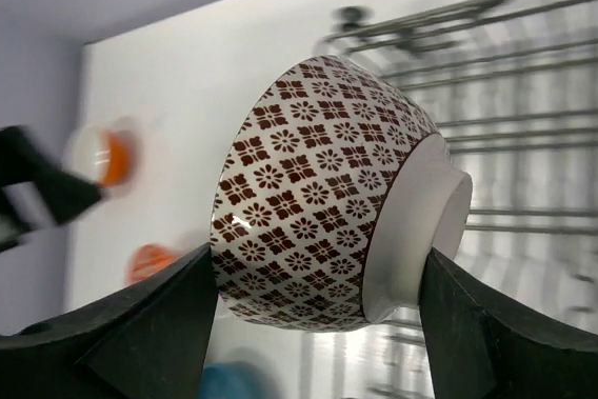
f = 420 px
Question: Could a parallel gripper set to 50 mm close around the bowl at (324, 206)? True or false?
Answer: false

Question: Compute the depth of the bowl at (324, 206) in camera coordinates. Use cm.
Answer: about 12 cm

